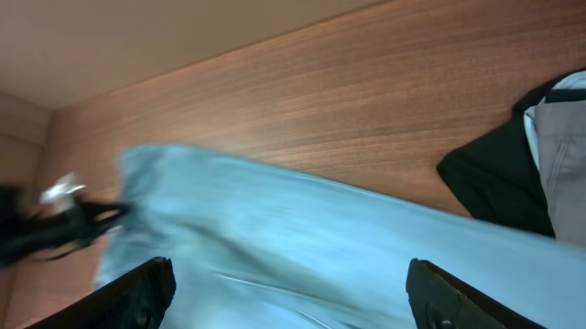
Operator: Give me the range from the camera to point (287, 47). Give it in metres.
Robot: 0.56 metres.
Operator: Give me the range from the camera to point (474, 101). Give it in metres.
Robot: 0.40 metres.
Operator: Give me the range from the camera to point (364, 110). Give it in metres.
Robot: 0.46 metres.
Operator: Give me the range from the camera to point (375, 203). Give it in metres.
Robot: 0.42 metres.
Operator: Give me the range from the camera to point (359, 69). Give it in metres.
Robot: 0.48 metres.
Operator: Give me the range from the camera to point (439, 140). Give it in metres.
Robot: 0.40 metres.
